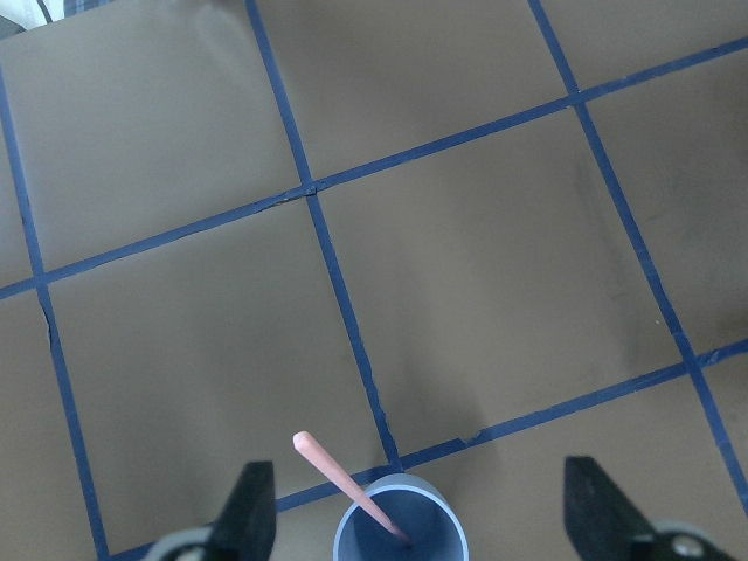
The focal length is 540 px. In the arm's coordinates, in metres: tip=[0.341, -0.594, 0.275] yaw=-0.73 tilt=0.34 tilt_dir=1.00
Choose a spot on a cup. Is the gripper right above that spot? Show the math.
Cup: pixel (416, 507)
Going straight down, the gripper lands at: (414, 431)
Offset right in the image ≈ 0.000 m
Offset up in the image ≈ -0.055 m
Image right, in the arm's axes = (cos(yaw), sin(yaw)) = (cos(-0.73), sin(-0.73)) = (0.745, -0.667)
Image up, in the arm's axes = (-sin(yaw), cos(yaw)) = (0.667, 0.745)
Move = offset right × image right + offset up × image up = 0.000 × (0.745, -0.667) + (-0.055) × (0.667, 0.745) = (-0.037, -0.041) m
New position = tip + move = (0.341, -0.594) + (-0.037, -0.041) = (0.304, -0.635) m
Distance to move = √((-0.037)² + (-0.041)²) = 0.055 m
Lined up (within 0.02 m)? 0.055 ≥ 0.02, so no
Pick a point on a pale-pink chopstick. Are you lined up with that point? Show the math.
Pale-pink chopstick: pixel (307, 447)
Going straight down, the gripper lands at: (414, 431)
Offset right in the image ≈ -0.049 m
Offset up in the image ≈ 0.003 m
Image right, in the arm's axes = (cos(yaw), sin(yaw)) = (cos(-0.73), sin(-0.73)) = (0.745, -0.667)
Image up, in the arm's axes = (-sin(yaw), cos(yaw)) = (0.667, 0.745)
Move = offset right × image right + offset up × image up = -0.049 × (0.745, -0.667) + 0.003 × (0.667, 0.745) = (-0.035, 0.035) m
New position = tip + move = (0.341, -0.594) + (-0.035, 0.035) = (0.306, -0.559) m
Distance to move = √((-0.035)² + 0.035²) = 0.049 m
Lined up (within 0.02 m)? 0.049 ≥ 0.02, so no
